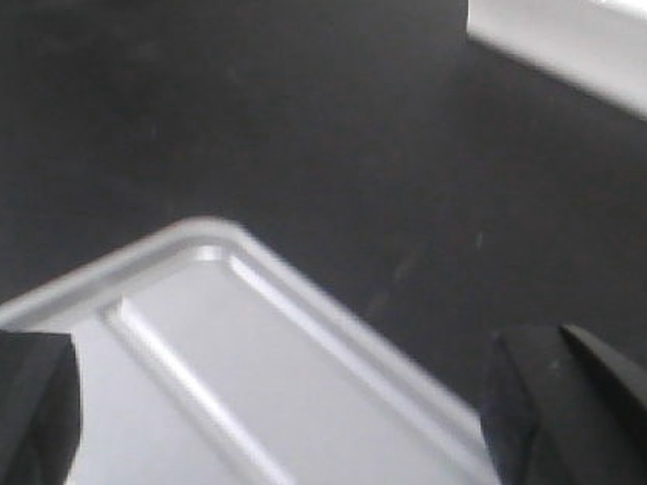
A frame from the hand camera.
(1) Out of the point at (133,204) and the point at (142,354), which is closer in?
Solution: the point at (142,354)
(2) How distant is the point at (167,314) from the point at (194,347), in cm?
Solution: 1.6 cm
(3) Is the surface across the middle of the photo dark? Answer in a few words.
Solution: Yes, it's dark.
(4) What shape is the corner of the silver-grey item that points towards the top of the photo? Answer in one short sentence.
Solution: The corner is rounded.
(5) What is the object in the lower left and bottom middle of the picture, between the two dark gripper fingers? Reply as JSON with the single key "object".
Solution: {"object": "silver-grey metal-looking tray or lid"}
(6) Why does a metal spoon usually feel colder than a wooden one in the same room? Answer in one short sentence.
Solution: Metal conducts heat away from your hand faster than wood does.
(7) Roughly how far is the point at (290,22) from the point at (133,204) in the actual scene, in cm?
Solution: 20.2 cm
